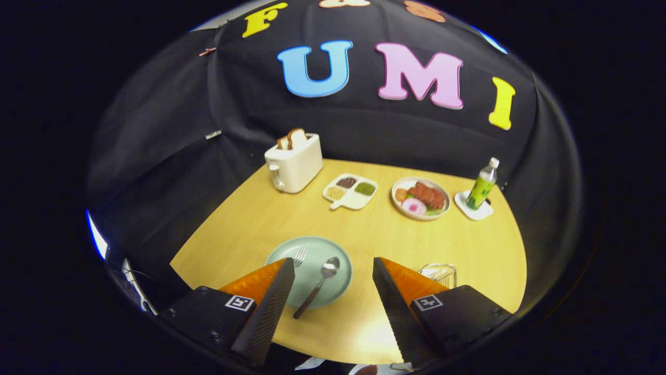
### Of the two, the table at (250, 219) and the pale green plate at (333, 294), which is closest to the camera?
The pale green plate.

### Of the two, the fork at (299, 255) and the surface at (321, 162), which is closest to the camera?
The fork at (299, 255).

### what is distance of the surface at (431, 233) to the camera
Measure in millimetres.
404 millimetres.

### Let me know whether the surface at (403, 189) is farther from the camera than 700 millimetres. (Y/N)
N.

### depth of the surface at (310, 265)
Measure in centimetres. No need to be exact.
36 centimetres.

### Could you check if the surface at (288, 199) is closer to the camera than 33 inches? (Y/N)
Y.

